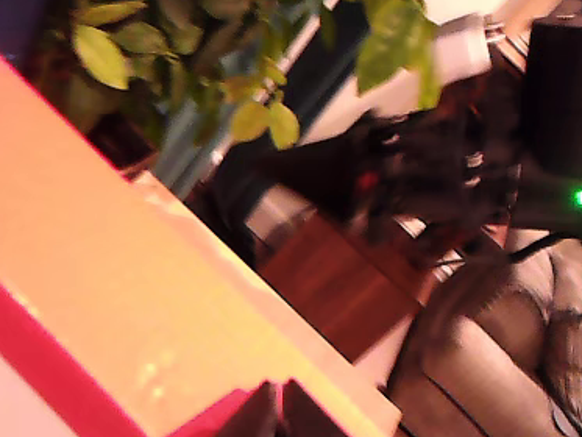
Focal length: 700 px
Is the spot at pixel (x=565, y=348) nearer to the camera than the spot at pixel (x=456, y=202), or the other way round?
spot at pixel (x=456, y=202)

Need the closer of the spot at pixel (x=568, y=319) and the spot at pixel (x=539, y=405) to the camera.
spot at pixel (x=539, y=405)

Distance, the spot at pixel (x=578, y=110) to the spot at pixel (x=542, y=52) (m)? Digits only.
0.034

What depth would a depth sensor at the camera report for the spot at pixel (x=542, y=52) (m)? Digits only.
0.360

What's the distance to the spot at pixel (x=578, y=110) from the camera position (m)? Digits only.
0.362

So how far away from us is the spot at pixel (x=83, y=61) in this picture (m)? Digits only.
0.548

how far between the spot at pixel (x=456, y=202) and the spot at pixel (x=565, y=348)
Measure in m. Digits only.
2.459

